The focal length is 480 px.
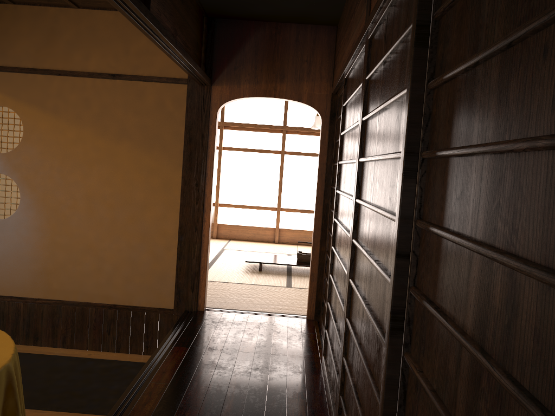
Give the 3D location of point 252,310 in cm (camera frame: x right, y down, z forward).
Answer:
(-23, 108, 445)

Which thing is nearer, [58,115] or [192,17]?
[192,17]

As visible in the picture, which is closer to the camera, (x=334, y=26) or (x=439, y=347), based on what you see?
(x=439, y=347)

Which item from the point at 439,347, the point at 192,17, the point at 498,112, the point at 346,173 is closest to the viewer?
the point at 498,112

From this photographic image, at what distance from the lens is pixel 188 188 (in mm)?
4247

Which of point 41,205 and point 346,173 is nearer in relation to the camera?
point 346,173

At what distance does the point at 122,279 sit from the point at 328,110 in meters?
2.38

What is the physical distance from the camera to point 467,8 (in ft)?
3.65

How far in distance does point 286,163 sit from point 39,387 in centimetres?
952

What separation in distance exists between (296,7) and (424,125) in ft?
8.91

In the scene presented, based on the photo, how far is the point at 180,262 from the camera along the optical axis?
14.1ft

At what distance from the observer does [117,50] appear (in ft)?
13.8

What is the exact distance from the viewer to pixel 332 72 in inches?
164

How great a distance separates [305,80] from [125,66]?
1.59m

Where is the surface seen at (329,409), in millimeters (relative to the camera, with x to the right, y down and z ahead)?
(293, 1204, 2687)

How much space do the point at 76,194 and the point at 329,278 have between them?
96.0 inches

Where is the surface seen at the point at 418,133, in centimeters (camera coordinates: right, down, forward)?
(40, -17, 135)

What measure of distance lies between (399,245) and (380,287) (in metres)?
0.33

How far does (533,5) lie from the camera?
2.61 feet

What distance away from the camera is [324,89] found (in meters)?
4.18

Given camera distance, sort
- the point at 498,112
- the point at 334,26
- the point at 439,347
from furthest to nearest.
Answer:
the point at 334,26, the point at 439,347, the point at 498,112

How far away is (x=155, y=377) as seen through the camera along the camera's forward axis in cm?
293

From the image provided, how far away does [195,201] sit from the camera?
4.25 meters
